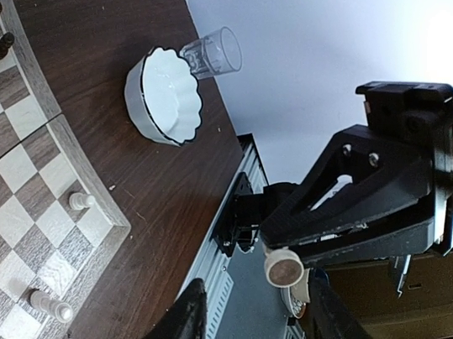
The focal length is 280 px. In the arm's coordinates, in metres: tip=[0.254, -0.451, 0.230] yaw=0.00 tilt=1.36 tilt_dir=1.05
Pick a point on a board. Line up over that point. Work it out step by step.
Board: pixel (44, 246)
Going straight down, the gripper lands at: (28, 266)
Offset right in the image ≈ 0.010 m
Offset up in the image ≈ 0.021 m
Image right, in the arm's axes = (cos(yaw), sin(yaw)) = (cos(0.00), sin(0.00)) = (1.000, 0.000)
Image up, in the arm's axes = (-sin(yaw), cos(yaw)) = (0.000, 1.000)
Move = offset right × image right + offset up × image up = 0.010 × (1.000, 0.000) + 0.021 × (0.000, 1.000) = (0.010, 0.021) m
New position = tip + move = (0.254, -0.451) + (0.010, 0.021) = (0.264, -0.430) m
Length of the move = √(0.010² + 0.021²) = 0.023 m
Already lined up (within 0.02 m)? 0.023 ≥ 0.02, so no
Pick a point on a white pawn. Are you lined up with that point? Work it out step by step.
White pawn: pixel (79, 200)
Going straight down, the gripper lands at: (28, 266)
Offset right in the image ≈ 0.026 m
Offset up in the image ≈ 0.068 m
Image right, in the arm's axes = (cos(yaw), sin(yaw)) = (cos(0.00), sin(0.00)) = (1.000, 0.000)
Image up, in the arm's axes = (-sin(yaw), cos(yaw)) = (0.000, 1.000)
Move = offset right × image right + offset up × image up = 0.026 × (1.000, 0.000) + 0.068 × (0.000, 1.000) = (0.026, 0.068) m
New position = tip + move = (0.254, -0.451) + (0.026, 0.068) = (0.280, -0.383) m
Length of the move = √(0.026² + 0.068²) = 0.073 m
Lined up (within 0.02 m)? 0.073 ≥ 0.02, so no
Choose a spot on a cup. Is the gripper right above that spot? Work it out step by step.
Cup: pixel (213, 55)
Going straight down, the gripper lands at: (28, 266)
Offset right in the image ≈ 0.139 m
Offset up in the image ≈ 0.365 m
Image right, in the arm's axes = (cos(yaw), sin(yaw)) = (cos(0.00), sin(0.00)) = (1.000, 0.000)
Image up, in the arm's axes = (-sin(yaw), cos(yaw)) = (0.000, 1.000)
Move = offset right × image right + offset up × image up = 0.139 × (1.000, 0.000) + 0.365 × (0.000, 1.000) = (0.139, 0.365) m
New position = tip + move = (0.254, -0.451) + (0.139, 0.365) = (0.393, -0.086) m
Length of the move = √(0.139² + 0.365²) = 0.391 m
Lined up (within 0.02 m)? 0.391 ≥ 0.02, so no
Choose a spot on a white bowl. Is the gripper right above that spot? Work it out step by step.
White bowl: pixel (163, 101)
Going straight down, the gripper lands at: (28, 266)
Offset right in the image ≈ 0.119 m
Offset up in the image ≈ 0.269 m
Image right, in the arm's axes = (cos(yaw), sin(yaw)) = (cos(0.00), sin(0.00)) = (1.000, 0.000)
Image up, in the arm's axes = (-sin(yaw), cos(yaw)) = (0.000, 1.000)
Move = offset right × image right + offset up × image up = 0.119 × (1.000, 0.000) + 0.269 × (0.000, 1.000) = (0.119, 0.269) m
New position = tip + move = (0.254, -0.451) + (0.119, 0.269) = (0.373, -0.182) m
Length of the move = √(0.119² + 0.269²) = 0.294 m
Lined up (within 0.02 m)? 0.294 ≥ 0.02, so no
